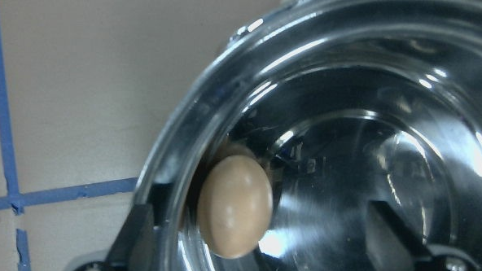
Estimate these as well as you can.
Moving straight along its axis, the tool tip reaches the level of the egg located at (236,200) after 4.4 centimeters.
